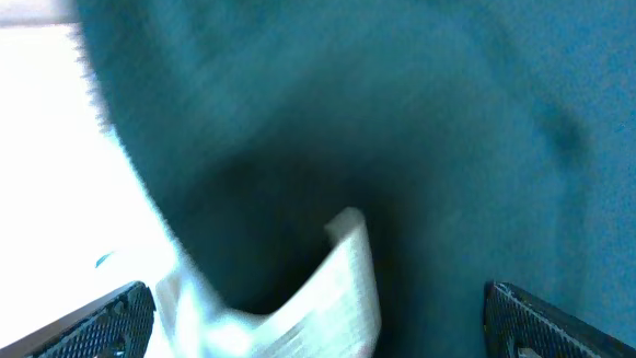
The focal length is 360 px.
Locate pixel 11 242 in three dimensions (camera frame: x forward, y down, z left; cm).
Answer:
(21.0, 3.8, 18.1)

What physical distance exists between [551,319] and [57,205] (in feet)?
0.827

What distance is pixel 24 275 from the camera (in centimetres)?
20.8

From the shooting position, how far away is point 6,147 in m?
0.217

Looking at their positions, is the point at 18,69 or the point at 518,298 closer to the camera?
the point at 518,298

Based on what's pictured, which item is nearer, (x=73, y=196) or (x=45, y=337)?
(x=45, y=337)

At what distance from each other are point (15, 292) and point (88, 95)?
12.5cm

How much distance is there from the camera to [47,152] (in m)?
0.220

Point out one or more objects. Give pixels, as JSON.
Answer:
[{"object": "pale strip", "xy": [348, 270]}]

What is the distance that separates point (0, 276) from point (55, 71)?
0.129 metres

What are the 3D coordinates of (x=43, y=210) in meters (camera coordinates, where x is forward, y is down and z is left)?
(0.214, 0.019, 0.167)

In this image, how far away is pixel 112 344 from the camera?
0.079 meters

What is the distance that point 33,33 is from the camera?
229 mm

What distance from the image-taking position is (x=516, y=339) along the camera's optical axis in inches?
3.26

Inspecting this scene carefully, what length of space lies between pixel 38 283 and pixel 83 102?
113 mm

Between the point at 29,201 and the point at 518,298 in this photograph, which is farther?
the point at 29,201

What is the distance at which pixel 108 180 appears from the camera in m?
0.222

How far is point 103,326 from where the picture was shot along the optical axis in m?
0.075
